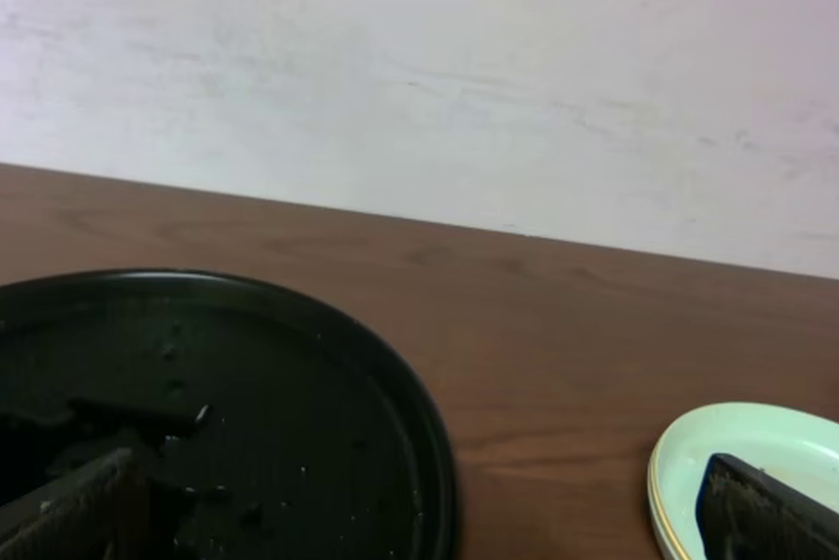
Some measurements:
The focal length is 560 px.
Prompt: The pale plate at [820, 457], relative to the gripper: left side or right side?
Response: Right.

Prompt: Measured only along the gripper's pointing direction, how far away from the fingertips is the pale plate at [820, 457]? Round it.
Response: 20 cm.

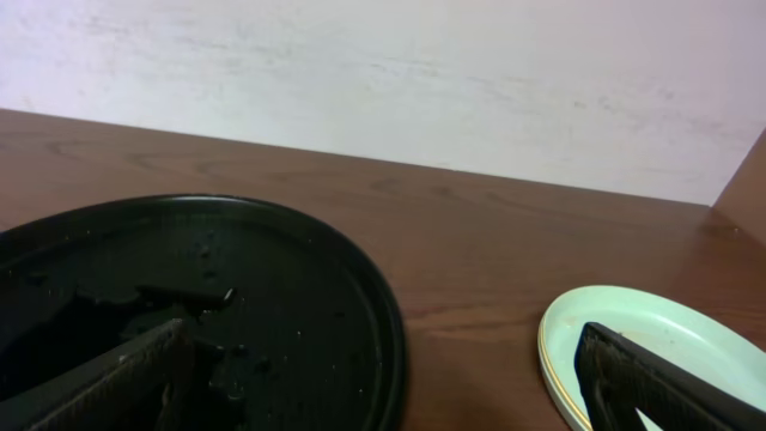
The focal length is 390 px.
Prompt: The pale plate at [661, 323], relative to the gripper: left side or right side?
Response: Right.

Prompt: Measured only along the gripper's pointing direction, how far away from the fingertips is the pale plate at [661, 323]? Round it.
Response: 20 cm.

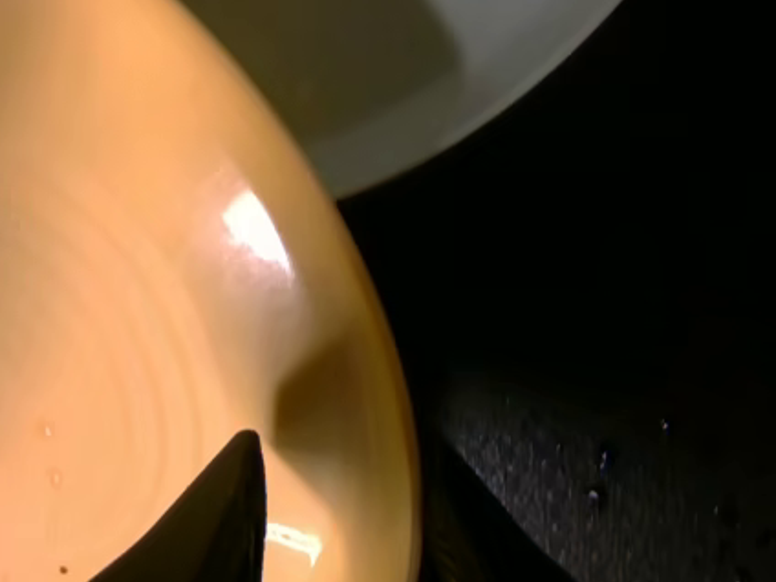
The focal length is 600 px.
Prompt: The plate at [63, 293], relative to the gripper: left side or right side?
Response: Left.

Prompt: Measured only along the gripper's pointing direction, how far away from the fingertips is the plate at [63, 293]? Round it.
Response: 3 cm.

